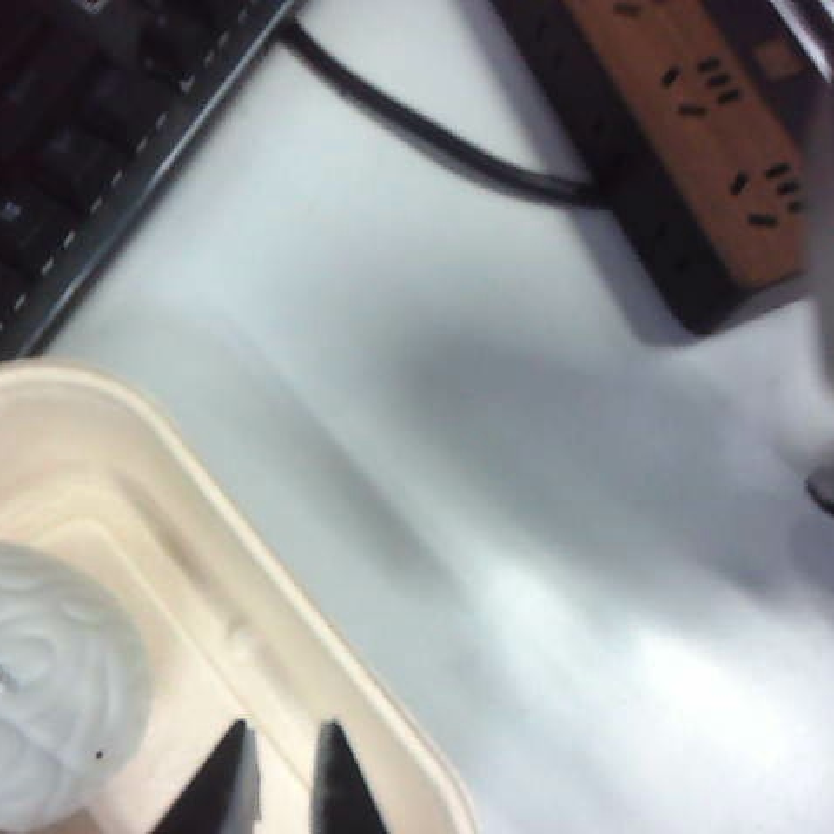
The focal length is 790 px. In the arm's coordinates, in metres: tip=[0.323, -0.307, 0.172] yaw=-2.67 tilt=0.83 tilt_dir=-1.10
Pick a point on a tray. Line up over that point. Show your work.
Tray: pixel (367, 732)
Spot straight below the gripper: (323, 705)
Gap right in the picture ≈ 0.012 m
Gap up in the picture ≈ -0.006 m
Picture right, in the arm's axes = (cos(yaw), sin(yaw)) = (cos(-2.67), sin(-2.67)) = (-0.891, -0.454)
Picture up, in the arm's axes = (-sin(yaw), cos(yaw)) = (0.454, -0.891)
Move = gap right × picture right + gap up × picture up = 0.012 × (-0.891, -0.454) + (-0.006) × (0.454, -0.891) = (-0.013, 0.000) m
Target = tip + move = (0.323, -0.307) + (-0.013, 0.000) = (0.310, -0.307) m
Distance to move = √((-0.013)² + 0.000²) = 0.013 m
Lined up before the move (within 0.02 m)? 0.013 < 0.02, so yes
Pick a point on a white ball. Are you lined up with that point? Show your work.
White ball: pixel (6, 702)
Spot straight below the gripper: (323, 705)
Gap right in the picture ≈ -0.069 m
Gap up in the picture ≈ -0.001 m
Picture right, in the arm's axes = (cos(yaw), sin(yaw)) = (cos(-2.67), sin(-2.67)) = (-0.891, -0.454)
Picture up, in the arm's axes = (-sin(yaw), cos(yaw)) = (0.454, -0.891)
Move = gap right × picture right + gap up × picture up = -0.069 × (-0.891, -0.454) + (-0.001) × (0.454, -0.891) = (0.061, 0.032) m
Target = tip + move = (0.323, -0.307) + (0.061, 0.032) = (0.384, -0.275) m
Distance to move = √(0.061² + 0.032²) = 0.069 m
Lined up (within 0.02 m)? 0.069 ≥ 0.02, so no
